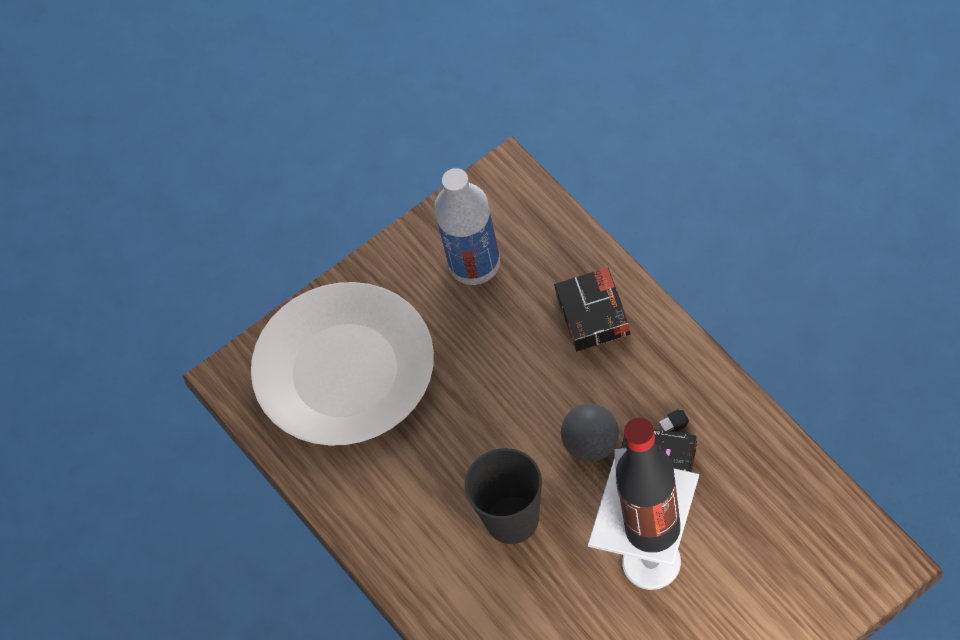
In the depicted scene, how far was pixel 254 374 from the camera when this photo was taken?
10.545ft

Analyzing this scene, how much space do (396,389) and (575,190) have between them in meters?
1.058

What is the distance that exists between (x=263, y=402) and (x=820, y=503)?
2.167 feet

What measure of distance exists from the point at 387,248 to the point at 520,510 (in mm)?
396

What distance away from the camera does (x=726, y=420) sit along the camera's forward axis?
313.8 centimetres

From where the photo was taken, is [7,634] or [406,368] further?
[7,634]

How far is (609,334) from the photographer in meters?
3.192

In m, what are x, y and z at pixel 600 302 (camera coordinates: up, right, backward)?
(0.021, 0.142, -3.200)

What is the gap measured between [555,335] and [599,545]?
14.77 inches

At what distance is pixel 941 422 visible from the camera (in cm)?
392.7

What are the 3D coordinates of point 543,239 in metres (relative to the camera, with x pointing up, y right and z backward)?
(0.097, 0.077, -3.285)

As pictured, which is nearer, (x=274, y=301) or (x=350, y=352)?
(x=350, y=352)

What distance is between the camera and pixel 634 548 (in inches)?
114.72

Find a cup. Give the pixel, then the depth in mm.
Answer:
(505, 493), 3112 mm

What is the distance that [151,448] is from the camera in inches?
159.73

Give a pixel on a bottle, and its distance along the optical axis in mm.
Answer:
(647, 490), 2783 mm

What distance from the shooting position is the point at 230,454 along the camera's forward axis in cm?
403.7

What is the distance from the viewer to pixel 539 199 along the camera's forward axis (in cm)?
331.3
